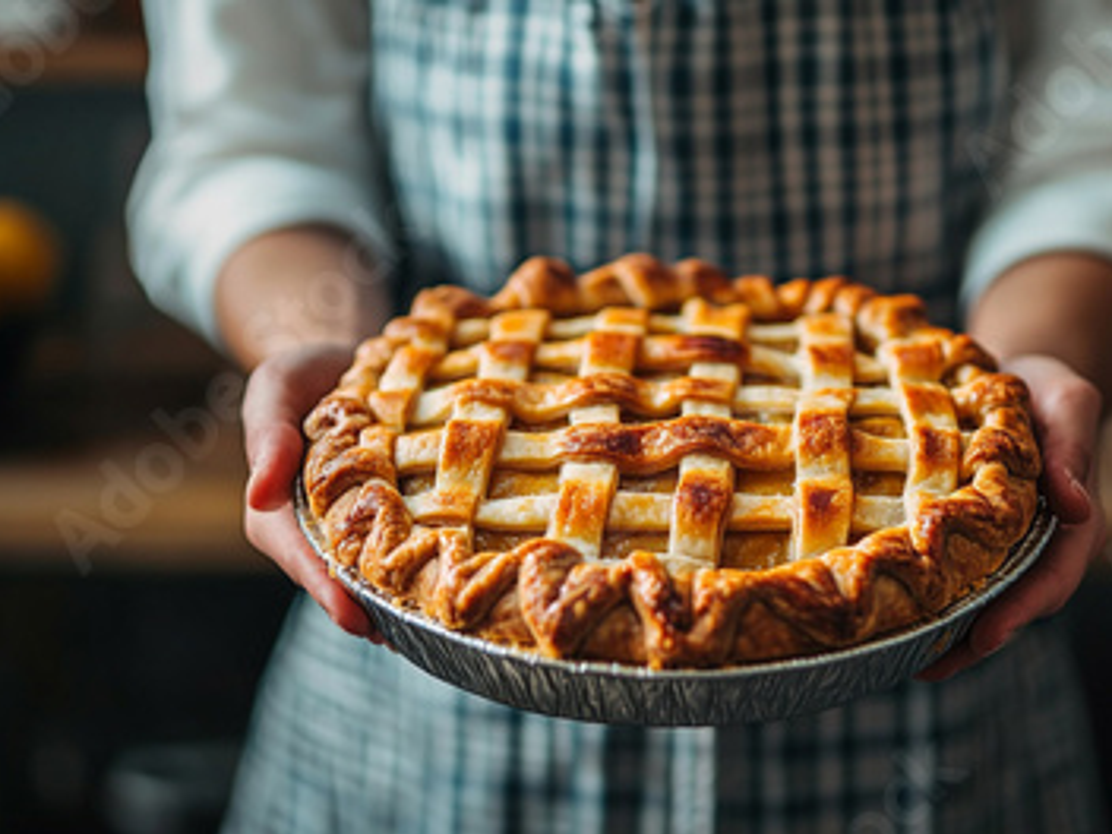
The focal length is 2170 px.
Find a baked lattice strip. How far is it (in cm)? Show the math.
Position in the image: (630, 396)
Edges: (415, 402), (895, 396)
Apparent span = √((895 - 415)² + (402 - 396)²) = 480 px
True span ≈ 15.7 cm
Distance = focal length × true span / apparent span = 2170 × 15.7 / 480 = 71.0 cm
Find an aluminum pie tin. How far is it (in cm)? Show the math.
Position in the image: (677, 687)
Edges: (393, 649), (961, 636)
Apparent span = √((961 - 393)² + (649 - 636)²) = 568 px
True span ≈ 16.4 cm
Distance = focal length × true span / apparent span = 2170 × 16.4 / 568 = 62.7 cm
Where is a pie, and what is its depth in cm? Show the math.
Position in the image: (671, 465)
Edges: (311, 459), (1037, 472)
Apparent span = √((1037 - 311)² + (472 - 459)²) = 726 px
True span ≈ 22.8 cm
Distance = focal length × true span / apparent span = 2170 × 22.8 / 726 = 68.1 cm
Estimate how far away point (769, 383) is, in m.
0.735
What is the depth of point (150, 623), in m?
1.427
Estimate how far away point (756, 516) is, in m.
0.662
